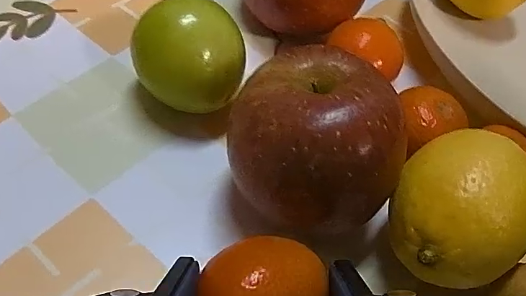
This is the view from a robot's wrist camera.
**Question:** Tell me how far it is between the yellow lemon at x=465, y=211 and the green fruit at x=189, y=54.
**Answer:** roughly 11.4 centimeters

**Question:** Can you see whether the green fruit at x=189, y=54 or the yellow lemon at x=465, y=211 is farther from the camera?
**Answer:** The more distant is the green fruit.

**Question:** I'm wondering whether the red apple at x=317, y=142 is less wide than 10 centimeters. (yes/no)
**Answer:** Yes.

